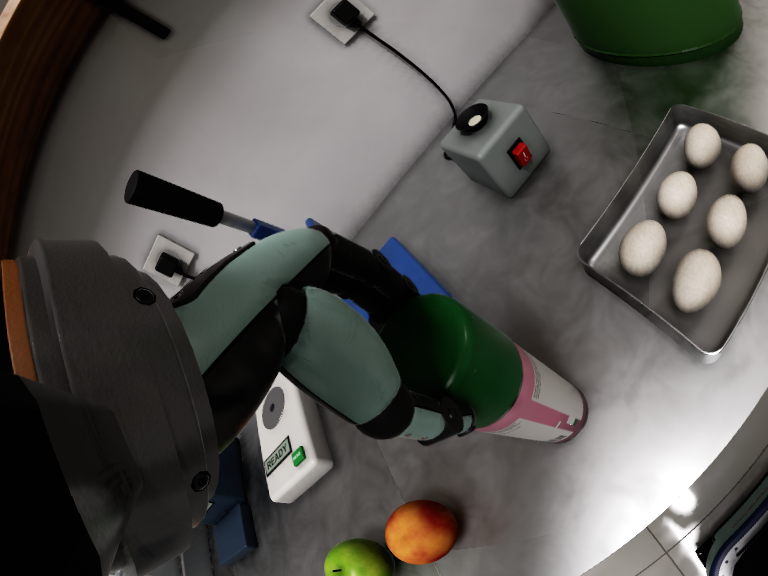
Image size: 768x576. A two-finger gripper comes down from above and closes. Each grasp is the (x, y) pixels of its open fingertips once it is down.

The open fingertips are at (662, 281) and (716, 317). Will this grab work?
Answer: Yes

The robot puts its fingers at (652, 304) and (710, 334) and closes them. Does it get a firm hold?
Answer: No

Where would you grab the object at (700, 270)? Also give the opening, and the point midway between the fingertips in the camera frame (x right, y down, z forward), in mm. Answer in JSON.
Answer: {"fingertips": [[661, 283], [729, 292]], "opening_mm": 67, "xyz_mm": [263, 0, 200]}

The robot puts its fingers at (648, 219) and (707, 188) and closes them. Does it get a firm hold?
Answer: Yes

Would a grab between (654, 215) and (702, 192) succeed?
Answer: Yes

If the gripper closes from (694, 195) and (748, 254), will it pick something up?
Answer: No

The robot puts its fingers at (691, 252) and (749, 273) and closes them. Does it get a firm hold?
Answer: No

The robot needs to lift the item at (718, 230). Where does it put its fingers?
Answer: [[696, 223], [753, 236]]

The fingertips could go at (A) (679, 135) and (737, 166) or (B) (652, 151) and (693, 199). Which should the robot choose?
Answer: A

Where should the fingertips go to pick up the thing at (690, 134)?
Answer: [[673, 171], [730, 142]]

